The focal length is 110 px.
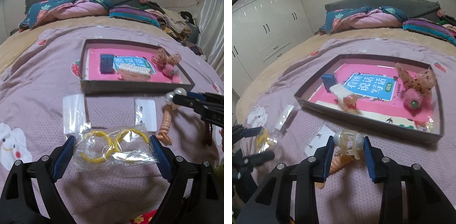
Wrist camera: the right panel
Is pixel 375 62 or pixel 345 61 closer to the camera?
pixel 375 62

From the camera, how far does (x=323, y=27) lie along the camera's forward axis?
3.725 feet

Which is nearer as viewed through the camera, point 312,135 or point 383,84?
point 312,135

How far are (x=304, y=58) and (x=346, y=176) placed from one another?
505 mm

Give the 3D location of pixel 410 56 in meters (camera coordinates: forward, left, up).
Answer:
(0.298, -0.244, 0.210)

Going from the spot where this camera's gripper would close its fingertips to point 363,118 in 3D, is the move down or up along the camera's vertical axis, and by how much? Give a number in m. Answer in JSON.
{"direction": "up", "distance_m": 0.028}

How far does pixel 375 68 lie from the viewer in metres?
0.29

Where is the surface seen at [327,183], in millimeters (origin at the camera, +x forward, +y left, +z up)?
(135, 27, -109)

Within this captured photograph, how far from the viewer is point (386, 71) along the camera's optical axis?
27.1 cm

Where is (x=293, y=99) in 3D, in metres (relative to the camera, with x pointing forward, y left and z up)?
(0.292, 0.153, 0.038)

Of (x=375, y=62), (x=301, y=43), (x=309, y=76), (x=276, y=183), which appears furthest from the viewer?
(x=301, y=43)

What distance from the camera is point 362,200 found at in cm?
10.7

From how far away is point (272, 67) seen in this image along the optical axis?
78.3 centimetres

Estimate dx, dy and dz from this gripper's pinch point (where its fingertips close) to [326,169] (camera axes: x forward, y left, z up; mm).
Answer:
(-59, 20, -5)

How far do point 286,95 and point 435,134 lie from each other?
0.40 metres

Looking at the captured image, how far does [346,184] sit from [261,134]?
0.571 feet

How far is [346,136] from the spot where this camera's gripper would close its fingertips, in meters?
0.009

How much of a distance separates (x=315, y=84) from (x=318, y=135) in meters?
0.16

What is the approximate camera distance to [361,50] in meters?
0.39

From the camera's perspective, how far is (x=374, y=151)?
0.281ft

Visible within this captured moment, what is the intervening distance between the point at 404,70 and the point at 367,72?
138 millimetres

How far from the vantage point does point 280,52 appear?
1.71 m

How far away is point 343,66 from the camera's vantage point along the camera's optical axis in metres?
0.34

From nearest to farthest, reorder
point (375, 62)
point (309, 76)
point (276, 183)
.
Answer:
point (276, 183) → point (375, 62) → point (309, 76)

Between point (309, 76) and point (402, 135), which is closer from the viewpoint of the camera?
point (402, 135)

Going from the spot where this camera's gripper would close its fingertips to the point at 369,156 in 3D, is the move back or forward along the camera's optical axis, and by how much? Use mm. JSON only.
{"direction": "back", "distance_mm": 43}

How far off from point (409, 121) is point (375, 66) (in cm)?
20.9
